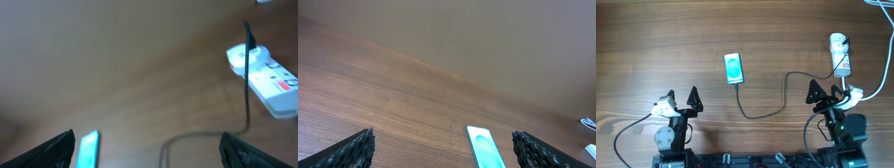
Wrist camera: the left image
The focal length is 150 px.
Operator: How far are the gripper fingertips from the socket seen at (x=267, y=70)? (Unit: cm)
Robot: 32.1 cm
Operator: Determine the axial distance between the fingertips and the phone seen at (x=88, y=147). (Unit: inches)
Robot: 10.0 in
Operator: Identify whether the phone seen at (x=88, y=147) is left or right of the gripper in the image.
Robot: left
